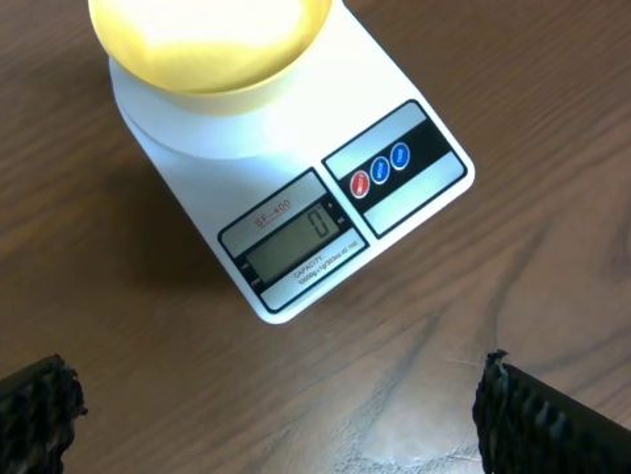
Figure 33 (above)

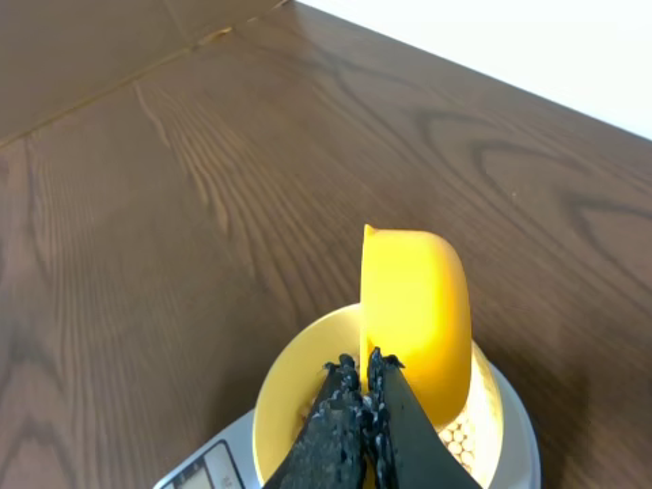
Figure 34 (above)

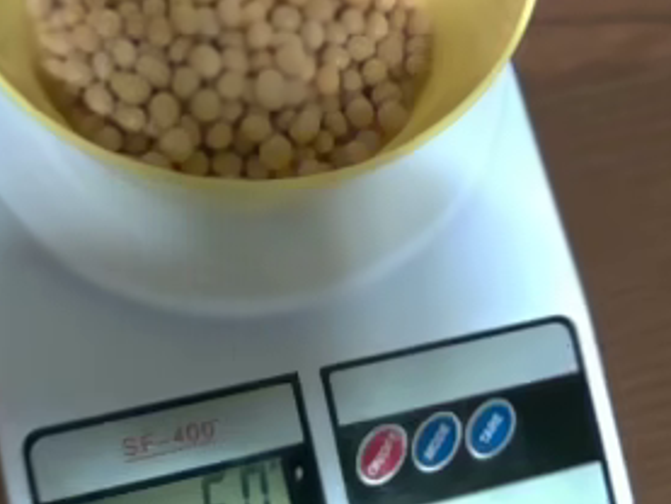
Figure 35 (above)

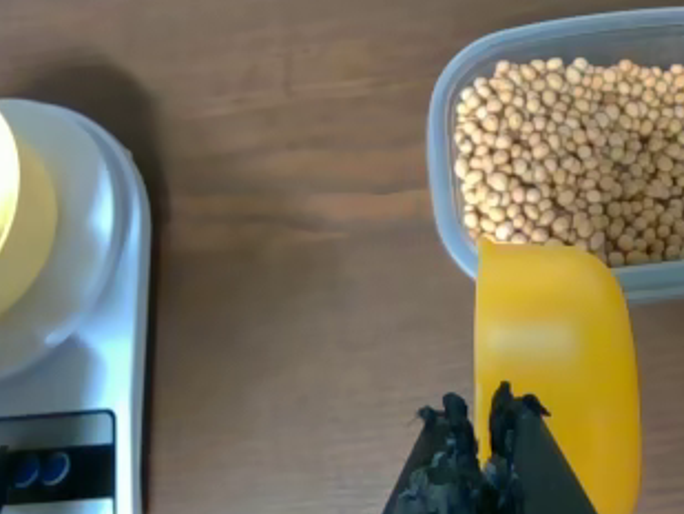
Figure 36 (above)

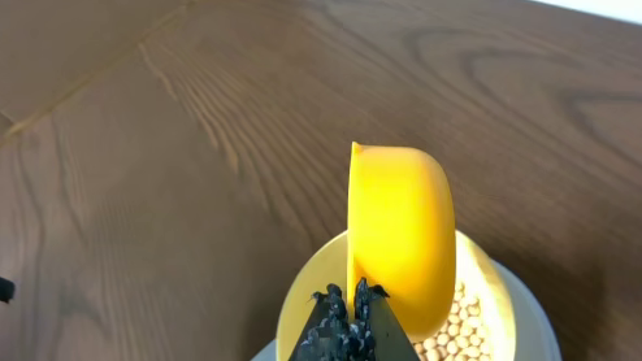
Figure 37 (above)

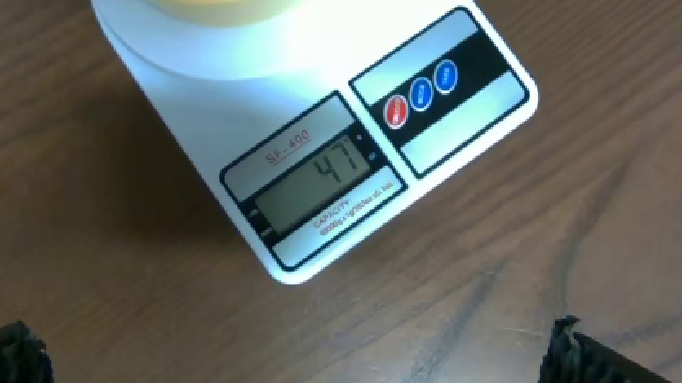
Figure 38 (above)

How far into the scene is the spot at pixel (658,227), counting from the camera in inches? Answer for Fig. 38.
10.2

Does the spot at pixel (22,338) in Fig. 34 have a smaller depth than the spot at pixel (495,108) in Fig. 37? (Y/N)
N

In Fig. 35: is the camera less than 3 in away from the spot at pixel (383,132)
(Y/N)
N

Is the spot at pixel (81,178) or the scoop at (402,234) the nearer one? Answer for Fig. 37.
scoop at (402,234)

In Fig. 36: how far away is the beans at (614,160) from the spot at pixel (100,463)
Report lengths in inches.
10.5

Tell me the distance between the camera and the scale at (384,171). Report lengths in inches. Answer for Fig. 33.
9.8

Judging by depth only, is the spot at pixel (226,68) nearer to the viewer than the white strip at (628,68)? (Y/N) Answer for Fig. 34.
N

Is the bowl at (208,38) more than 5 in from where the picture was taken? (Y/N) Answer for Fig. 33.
Y

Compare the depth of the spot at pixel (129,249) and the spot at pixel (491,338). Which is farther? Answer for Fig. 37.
spot at pixel (129,249)

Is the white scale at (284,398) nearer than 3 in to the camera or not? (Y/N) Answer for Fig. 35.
N

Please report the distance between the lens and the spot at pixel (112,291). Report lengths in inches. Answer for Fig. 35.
7.4

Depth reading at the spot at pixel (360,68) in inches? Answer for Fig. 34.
23.6

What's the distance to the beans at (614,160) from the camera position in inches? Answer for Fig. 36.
11.6

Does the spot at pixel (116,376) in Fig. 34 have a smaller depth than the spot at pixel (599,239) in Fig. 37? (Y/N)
N

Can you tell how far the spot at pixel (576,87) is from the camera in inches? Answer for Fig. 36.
11.8

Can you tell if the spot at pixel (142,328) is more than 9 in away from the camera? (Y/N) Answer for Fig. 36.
Y

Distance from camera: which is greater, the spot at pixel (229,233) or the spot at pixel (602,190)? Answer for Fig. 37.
spot at pixel (229,233)

